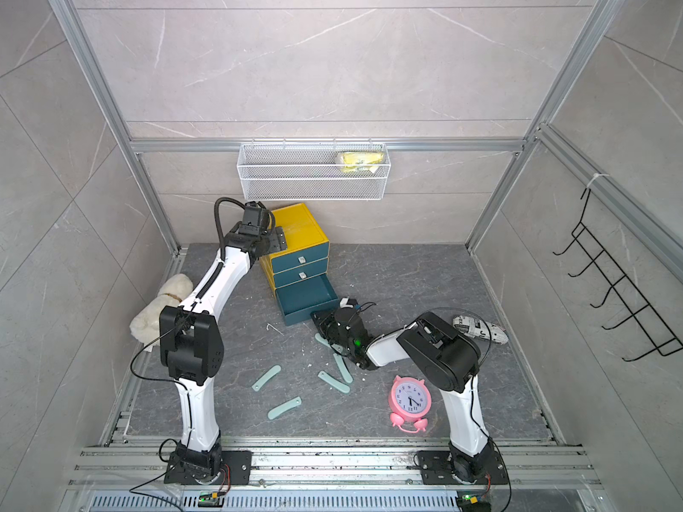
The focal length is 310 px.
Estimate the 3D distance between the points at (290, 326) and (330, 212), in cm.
45.1
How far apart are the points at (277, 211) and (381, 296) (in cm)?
46.0
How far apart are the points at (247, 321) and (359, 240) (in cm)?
55.5
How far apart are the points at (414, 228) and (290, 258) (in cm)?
56.0
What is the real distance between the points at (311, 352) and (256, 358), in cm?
16.5
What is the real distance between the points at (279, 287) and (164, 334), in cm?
49.8
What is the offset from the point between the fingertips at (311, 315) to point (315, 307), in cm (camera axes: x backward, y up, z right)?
2.6, 2.7, 1.0
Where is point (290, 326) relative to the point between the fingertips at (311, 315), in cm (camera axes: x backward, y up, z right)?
-1.3, -3.7, -6.9
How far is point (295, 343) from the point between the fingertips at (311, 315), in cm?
10.2
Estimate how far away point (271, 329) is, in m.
1.00
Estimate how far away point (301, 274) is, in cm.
99.2
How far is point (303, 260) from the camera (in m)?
0.93
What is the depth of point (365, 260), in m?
1.19
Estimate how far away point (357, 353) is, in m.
0.79
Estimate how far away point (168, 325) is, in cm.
52.3
